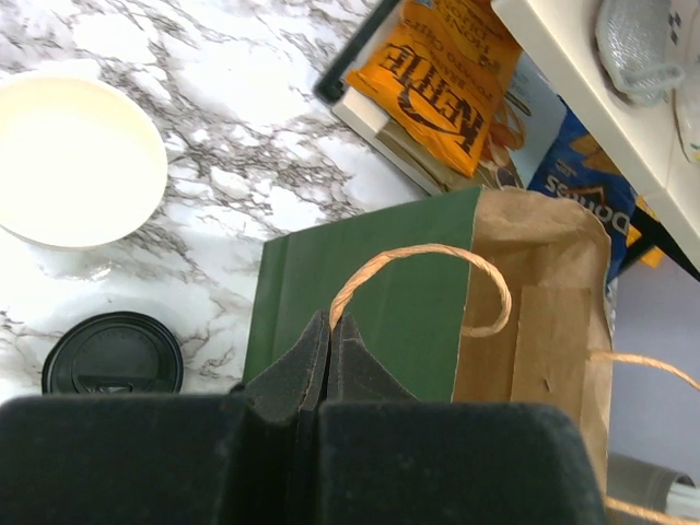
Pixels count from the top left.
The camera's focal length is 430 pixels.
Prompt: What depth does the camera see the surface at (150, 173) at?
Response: Roughly 231mm.

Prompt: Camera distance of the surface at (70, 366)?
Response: Roughly 303mm.

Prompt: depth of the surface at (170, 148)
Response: Roughly 371mm.

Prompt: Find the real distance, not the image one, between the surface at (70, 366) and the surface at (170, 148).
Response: Roughly 193mm.

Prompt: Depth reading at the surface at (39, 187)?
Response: Roughly 203mm.

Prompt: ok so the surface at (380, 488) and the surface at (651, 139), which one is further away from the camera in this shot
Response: The surface at (651, 139).

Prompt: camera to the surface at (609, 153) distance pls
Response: Roughly 359mm.

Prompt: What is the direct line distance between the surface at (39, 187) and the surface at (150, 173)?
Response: Roughly 50mm.

